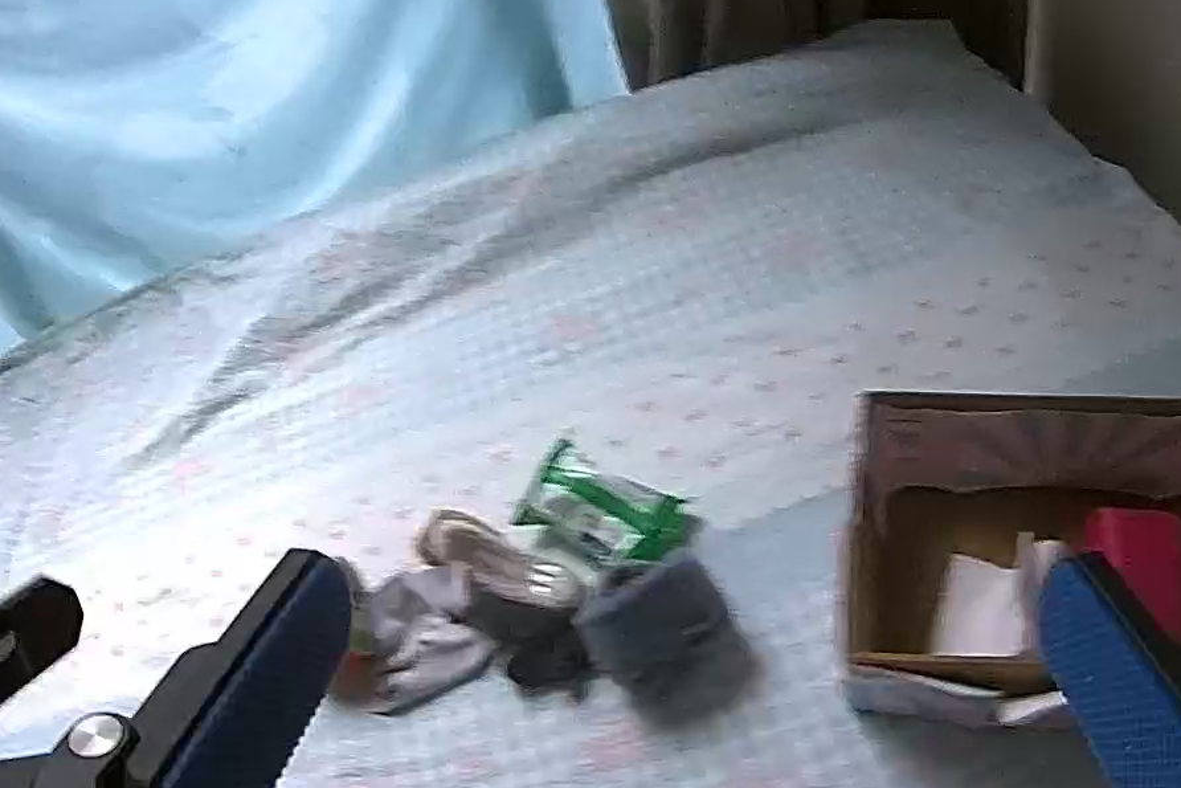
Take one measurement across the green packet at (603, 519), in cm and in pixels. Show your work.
Actual size ≈ 6.1 cm
Edge pixels: (584, 555), (625, 478)
Apparent size = √((625 - 584)² + (555 - 478)²) = 87 px
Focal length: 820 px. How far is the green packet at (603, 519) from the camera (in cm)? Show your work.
Distance from the camera = focal length · actual size / apparent size = 820 · 6.1 / 87 = 57.5 cm
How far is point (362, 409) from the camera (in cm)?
67.5
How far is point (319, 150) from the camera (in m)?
1.044
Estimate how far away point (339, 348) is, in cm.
72.8
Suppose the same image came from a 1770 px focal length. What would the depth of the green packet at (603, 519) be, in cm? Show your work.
Distance from the camera = focal length · actual size / apparent size = 1770 · 6.1 / 87 = 124.1 cm
